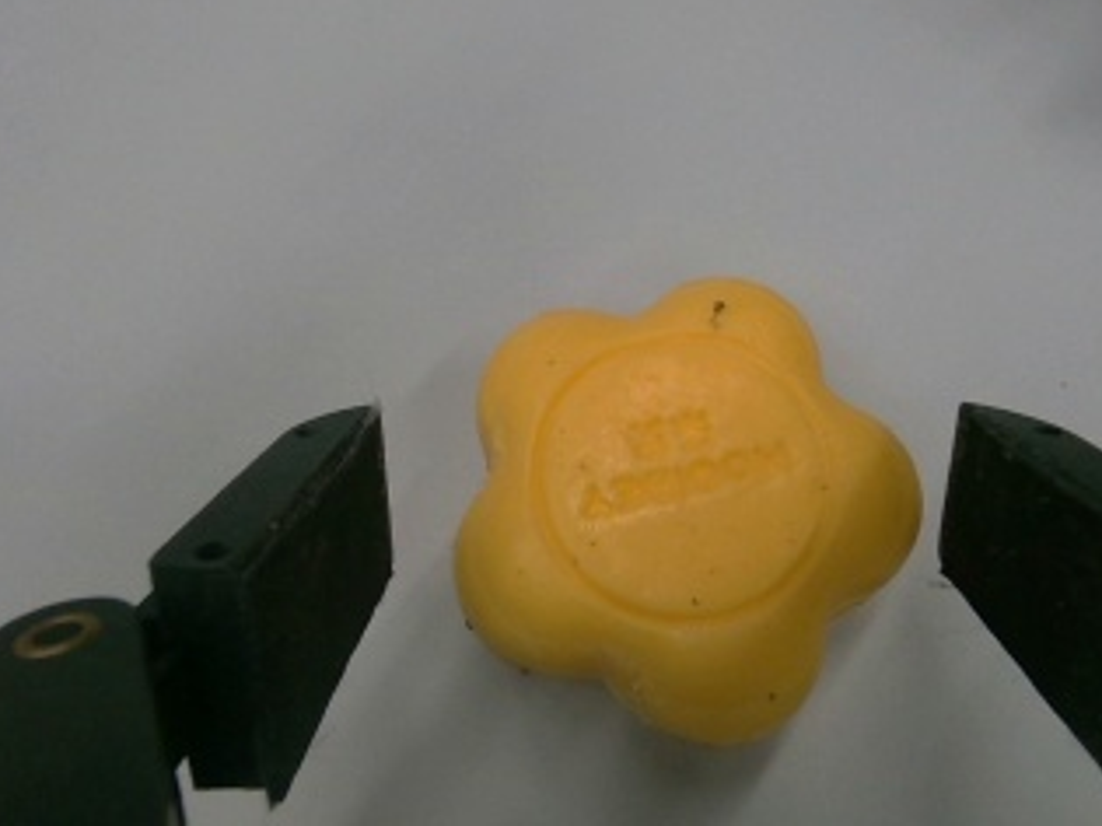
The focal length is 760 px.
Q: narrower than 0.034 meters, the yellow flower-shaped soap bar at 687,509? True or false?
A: false
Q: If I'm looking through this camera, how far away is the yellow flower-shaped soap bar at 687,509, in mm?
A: Maybe 96 millimeters.
